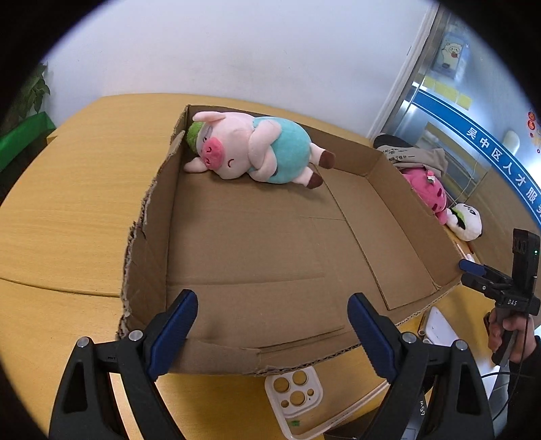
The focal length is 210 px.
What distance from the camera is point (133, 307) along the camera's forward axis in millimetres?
89

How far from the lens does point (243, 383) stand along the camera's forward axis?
134 mm

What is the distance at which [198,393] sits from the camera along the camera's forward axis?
118 millimetres

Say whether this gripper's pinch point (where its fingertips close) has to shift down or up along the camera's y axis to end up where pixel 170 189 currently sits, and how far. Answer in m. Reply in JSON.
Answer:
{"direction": "up", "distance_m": 0.084}

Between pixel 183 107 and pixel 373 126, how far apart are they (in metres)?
0.936

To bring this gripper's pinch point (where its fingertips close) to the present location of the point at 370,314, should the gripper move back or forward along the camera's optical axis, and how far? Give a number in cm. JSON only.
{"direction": "back", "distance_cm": 4.5}

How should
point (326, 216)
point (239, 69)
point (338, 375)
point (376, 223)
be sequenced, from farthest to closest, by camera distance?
point (239, 69) > point (376, 223) > point (326, 216) > point (338, 375)

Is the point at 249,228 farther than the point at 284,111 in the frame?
No

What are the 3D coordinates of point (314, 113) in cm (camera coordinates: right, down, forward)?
(19.8, -55.3, 81.7)

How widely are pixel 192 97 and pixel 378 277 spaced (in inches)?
30.55

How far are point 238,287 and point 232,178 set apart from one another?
158mm

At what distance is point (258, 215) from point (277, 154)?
8.1cm

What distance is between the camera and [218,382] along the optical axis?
0.129 m

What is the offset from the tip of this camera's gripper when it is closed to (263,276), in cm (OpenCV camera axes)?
(-0.7, 0.7, 7.2)

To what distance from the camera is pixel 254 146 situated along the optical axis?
0.768 feet

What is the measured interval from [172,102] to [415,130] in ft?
3.650

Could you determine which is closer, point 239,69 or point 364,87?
point 239,69

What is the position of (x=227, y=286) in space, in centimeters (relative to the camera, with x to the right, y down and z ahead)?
(-4.0, 4.8, 18.3)

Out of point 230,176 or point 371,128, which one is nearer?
point 230,176

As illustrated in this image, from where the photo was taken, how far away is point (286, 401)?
130 millimetres

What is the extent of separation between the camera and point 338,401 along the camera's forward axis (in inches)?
5.45

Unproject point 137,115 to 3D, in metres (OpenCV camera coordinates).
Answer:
(-0.345, -0.307, 0.385)

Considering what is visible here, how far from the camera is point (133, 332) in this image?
0.219 feet

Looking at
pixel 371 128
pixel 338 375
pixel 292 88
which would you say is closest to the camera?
pixel 338 375

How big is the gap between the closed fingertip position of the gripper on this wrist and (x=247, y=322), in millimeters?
58

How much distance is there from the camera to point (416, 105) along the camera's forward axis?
0.734 m

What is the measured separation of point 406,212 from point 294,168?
272 mm
